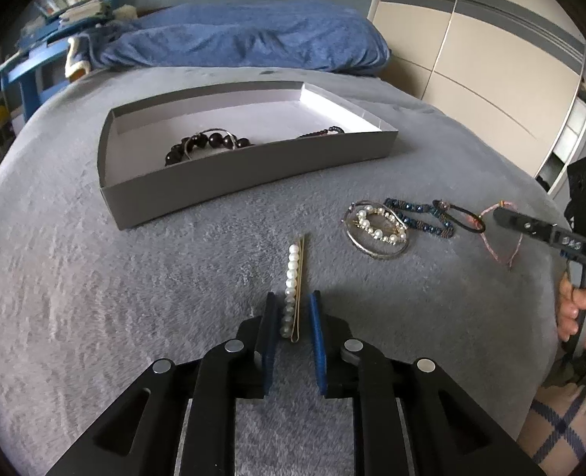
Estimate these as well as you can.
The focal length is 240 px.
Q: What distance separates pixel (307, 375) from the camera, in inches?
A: roughly 4 in
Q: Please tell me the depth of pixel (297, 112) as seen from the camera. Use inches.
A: roughly 12 in
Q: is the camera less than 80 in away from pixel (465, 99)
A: yep
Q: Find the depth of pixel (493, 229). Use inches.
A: roughly 8 in
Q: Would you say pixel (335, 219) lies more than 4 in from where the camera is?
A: yep
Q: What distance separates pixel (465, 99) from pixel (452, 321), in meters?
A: roughly 1.48 m
